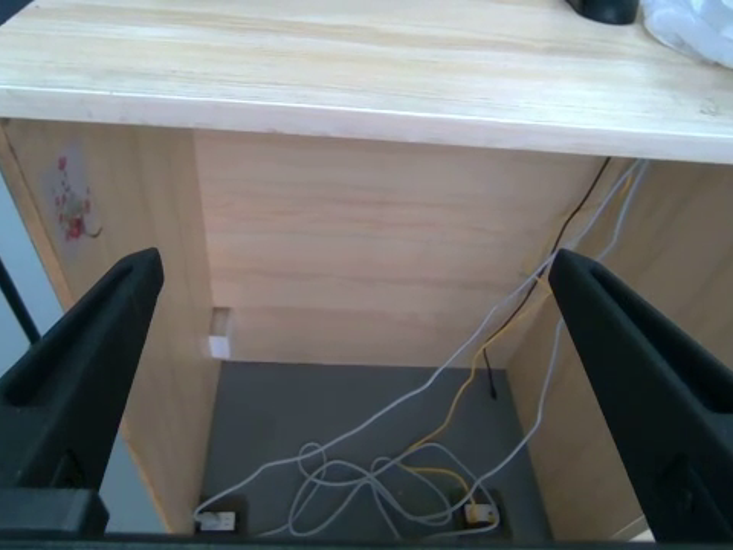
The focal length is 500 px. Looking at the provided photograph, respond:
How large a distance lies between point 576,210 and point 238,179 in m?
0.620

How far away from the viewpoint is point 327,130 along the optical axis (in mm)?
273

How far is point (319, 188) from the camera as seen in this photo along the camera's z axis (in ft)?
2.975

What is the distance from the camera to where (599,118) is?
301mm

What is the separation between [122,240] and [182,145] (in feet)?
0.962

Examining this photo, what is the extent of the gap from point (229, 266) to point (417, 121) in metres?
0.805

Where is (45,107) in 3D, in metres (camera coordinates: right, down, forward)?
(-0.167, -0.087, 0.252)

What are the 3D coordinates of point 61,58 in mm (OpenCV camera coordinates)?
(-172, -122, 274)

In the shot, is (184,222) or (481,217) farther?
(481,217)

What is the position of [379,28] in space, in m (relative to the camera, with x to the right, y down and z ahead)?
(0.008, -0.176, 0.367)

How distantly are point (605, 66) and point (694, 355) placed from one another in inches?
12.81

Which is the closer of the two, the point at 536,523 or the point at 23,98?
the point at 23,98

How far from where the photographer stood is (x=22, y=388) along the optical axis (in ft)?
0.266

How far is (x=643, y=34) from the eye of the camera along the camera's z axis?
0.437m

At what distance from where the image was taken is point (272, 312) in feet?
3.697

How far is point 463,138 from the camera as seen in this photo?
285mm

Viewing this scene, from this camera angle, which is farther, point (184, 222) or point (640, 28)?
point (184, 222)

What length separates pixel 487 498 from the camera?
3.651ft

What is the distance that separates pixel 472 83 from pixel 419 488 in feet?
3.214

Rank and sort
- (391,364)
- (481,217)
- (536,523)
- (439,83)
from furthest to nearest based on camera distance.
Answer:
(391,364)
(536,523)
(481,217)
(439,83)

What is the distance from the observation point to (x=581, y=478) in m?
1.013

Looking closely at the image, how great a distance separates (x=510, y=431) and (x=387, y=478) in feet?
1.065

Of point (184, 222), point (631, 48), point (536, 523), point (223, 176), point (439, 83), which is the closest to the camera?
point (439, 83)
